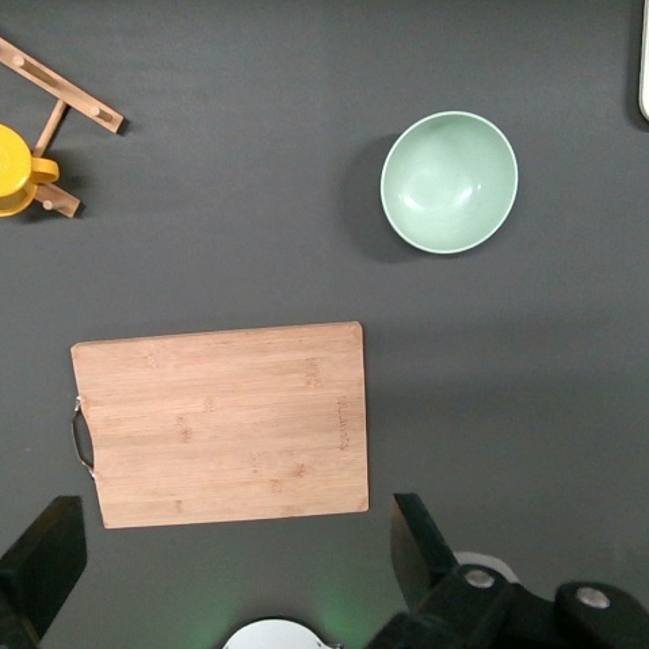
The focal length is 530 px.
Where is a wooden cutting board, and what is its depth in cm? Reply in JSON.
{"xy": [233, 424], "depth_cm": 61.4}
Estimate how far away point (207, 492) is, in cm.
63.6
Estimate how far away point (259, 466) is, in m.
0.628
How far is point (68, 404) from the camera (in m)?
0.620
